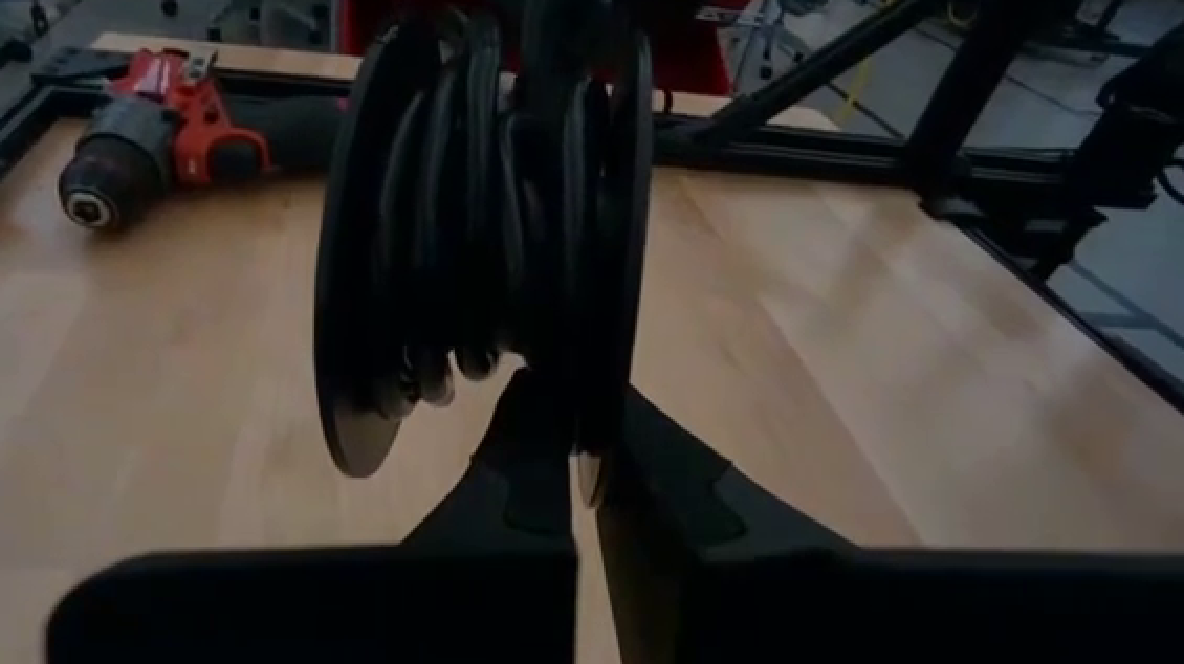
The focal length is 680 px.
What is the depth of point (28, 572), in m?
0.23
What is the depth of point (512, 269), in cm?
9.2
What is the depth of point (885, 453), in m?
0.34
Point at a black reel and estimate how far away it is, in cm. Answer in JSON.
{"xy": [485, 231], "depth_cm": 9.2}
